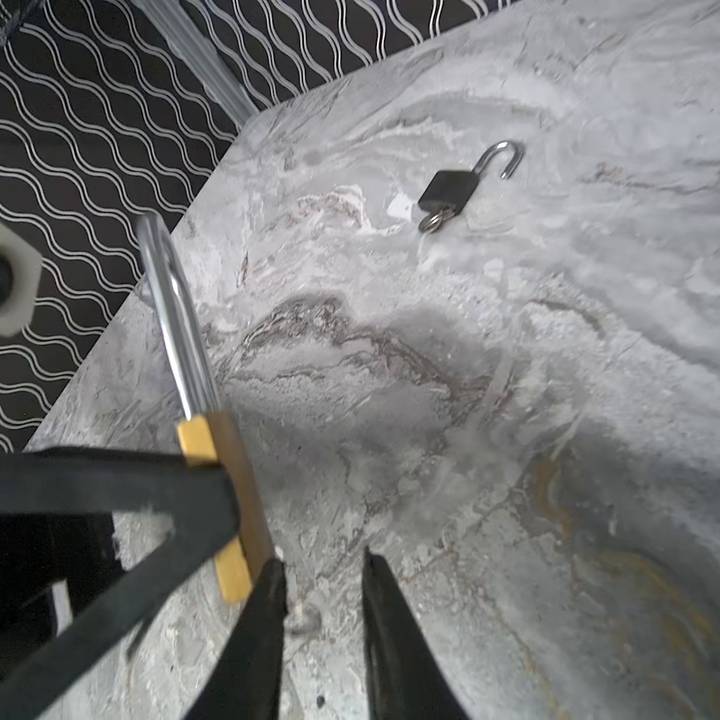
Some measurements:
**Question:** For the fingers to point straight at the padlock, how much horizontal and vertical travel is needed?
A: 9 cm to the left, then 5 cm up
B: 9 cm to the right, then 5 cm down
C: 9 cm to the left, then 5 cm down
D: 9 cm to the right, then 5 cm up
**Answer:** D

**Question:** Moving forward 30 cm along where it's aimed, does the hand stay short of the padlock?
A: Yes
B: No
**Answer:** B

